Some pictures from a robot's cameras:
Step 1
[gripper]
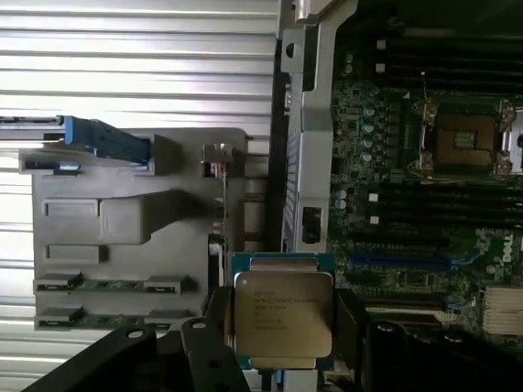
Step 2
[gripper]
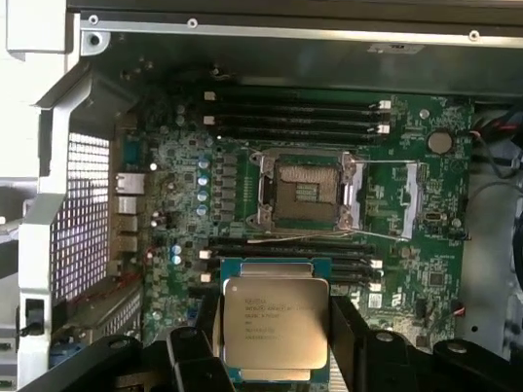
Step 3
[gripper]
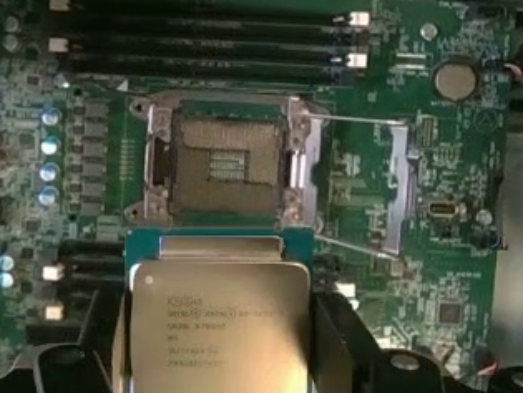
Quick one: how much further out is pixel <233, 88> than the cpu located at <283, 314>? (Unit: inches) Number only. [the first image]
8.7
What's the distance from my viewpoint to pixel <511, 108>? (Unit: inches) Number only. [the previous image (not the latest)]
13.7
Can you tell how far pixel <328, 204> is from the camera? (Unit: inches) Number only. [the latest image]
13.8
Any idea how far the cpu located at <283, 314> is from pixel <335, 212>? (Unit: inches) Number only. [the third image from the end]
8.6
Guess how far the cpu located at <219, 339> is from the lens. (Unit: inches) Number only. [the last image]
5.7
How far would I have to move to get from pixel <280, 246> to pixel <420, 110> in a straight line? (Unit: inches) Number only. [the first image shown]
7.2
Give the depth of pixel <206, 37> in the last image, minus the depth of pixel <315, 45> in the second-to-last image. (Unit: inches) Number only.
3.6
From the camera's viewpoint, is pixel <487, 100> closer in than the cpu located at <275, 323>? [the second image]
no
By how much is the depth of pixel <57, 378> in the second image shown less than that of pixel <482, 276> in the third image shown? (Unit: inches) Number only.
11.4
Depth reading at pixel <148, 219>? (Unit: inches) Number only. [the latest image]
13.3
